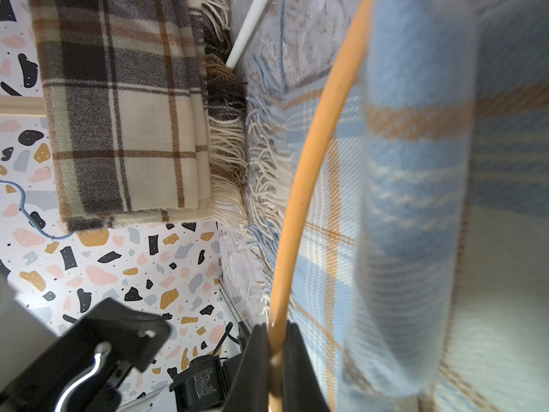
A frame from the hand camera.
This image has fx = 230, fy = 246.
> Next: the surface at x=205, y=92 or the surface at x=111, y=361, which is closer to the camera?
the surface at x=111, y=361
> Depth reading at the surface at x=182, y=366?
73.8 cm
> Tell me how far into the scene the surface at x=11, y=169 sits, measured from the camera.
50.5 cm
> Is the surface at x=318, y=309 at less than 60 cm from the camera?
yes
